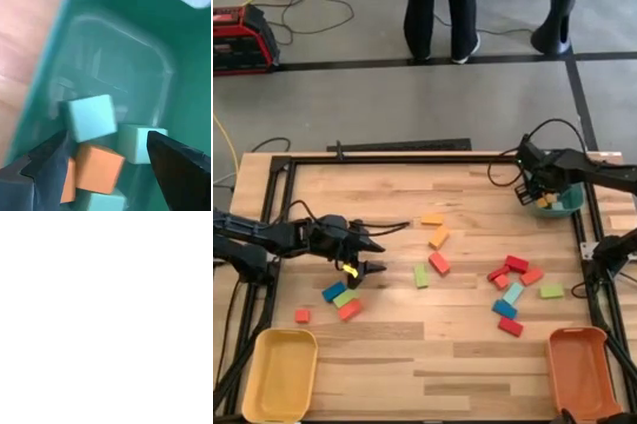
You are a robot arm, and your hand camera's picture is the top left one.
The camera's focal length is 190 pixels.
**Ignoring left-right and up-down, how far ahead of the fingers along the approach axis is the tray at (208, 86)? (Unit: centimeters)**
6.3 cm

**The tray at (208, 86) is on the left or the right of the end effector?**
right

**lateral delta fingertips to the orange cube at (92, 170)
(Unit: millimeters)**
left: 11 mm

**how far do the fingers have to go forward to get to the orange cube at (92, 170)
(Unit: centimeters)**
2.2 cm

